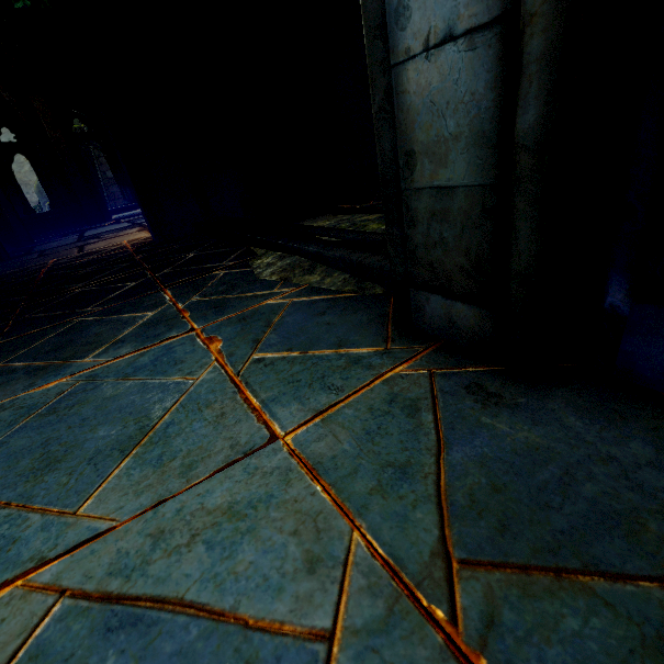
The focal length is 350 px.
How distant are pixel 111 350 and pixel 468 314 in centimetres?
178

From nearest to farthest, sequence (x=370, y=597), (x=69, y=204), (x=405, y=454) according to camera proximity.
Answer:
(x=370, y=597) → (x=405, y=454) → (x=69, y=204)

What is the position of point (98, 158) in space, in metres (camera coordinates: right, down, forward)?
(-14.35, -10.61, 21.70)

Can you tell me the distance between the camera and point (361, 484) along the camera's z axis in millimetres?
845

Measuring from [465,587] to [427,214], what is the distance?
1023mm

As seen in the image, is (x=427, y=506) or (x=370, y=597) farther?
(x=427, y=506)

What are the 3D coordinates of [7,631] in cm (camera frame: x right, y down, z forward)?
(-63, 58, 67)

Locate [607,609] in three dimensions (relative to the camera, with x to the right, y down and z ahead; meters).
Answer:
(0.43, 0.44, 0.55)

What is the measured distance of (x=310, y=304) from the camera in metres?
1.93

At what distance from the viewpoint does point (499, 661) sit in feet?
1.69

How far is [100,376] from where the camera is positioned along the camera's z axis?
5.32 feet

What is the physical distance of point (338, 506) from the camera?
0.79 m

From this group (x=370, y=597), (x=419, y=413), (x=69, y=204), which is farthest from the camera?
(x=69, y=204)

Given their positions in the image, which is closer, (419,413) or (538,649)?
(538,649)

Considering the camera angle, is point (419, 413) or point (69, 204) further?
point (69, 204)

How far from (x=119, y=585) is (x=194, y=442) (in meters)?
0.42

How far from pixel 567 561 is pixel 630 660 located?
0.45ft

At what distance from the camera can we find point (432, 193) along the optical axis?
1.13 meters

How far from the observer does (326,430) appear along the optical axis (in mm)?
1038

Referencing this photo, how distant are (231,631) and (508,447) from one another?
704 mm

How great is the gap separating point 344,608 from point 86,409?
4.19 feet

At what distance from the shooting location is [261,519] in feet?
2.57

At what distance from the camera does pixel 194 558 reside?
2.40ft
